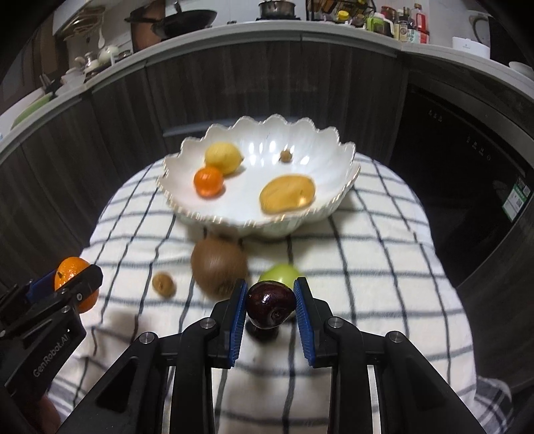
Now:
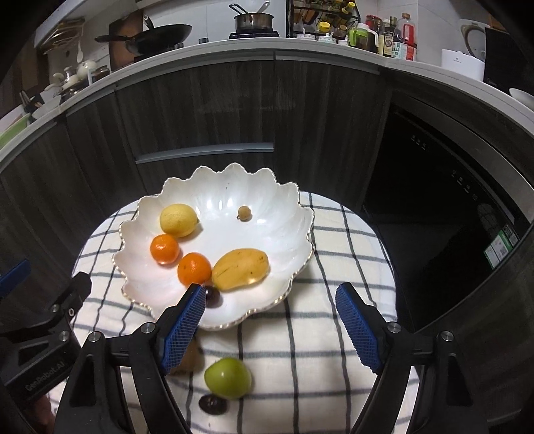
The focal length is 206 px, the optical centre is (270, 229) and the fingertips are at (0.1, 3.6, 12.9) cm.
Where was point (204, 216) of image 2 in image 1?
[247, 158]
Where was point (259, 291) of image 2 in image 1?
[307, 210]
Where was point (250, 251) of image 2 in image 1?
[298, 176]
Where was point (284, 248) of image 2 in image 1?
[327, 181]
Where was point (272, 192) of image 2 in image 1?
[312, 138]
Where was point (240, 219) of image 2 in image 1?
[282, 160]
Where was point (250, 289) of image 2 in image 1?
[299, 210]
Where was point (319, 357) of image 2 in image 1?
[371, 275]
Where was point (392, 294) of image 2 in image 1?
[427, 228]
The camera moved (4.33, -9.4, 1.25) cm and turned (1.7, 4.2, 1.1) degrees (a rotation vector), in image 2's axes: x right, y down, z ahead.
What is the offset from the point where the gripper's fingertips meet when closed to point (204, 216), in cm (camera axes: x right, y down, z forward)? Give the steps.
Match in image 1: (247, 158)
Lens distortion: small
With the camera's turn undone = (247, 158) rotated by (-1.7, -4.2, -1.1) degrees = (231, 165)
Shift in y = 165 - 216 = -51 px
Pixels from centre = 165 - 229 = -64 px
Depth = (focal length × move down - pixels from centre × move ahead) / shift = (206 × (-9.4) - (-64) × 1.25) / (-51) = (-1936.4 - (-80)) / (-51) = -1856.4 / (-51) = 36.4 cm
Right of the camera ≈ -12.0 cm
Down from the camera ≈ -2.4 cm
From the fingertips = (right, down, depth) - fingertips = (-12.0, -2.4, 36.4) - (0.1, 3.6, 12.9) = (-12.1, -6.0, 23.5) cm
Would the fingertips close on that exact spot? no
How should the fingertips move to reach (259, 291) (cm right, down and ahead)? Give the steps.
Match in image 1: (307, 210)
Lens distortion: small
With the camera's turn undone = (307, 210) rotated by (-1.7, -4.2, -1.1) degrees = (291, 216)
Shift in y = 216 - 291 = -75 px
Pixels from centre = 216 - 229 = -13 px
Depth = (focal length × move down - pixels from centre × move ahead) / shift = (206 × (-9.4) - (-13) × 1.25) / (-75) = (-1936.4 - (-16.25)) / (-75) = -1920.15 / (-75) = 25.6 cm
Right of the camera ≈ -1.4 cm
Down from the camera ≈ 8.0 cm
From the fingertips = (right, down, depth) - fingertips = (-1.4, 8.0, 25.6) - (0.1, 3.6, 12.9) = (-1.5, 4.4, 12.7) cm
Would the fingertips close on that exact spot? no
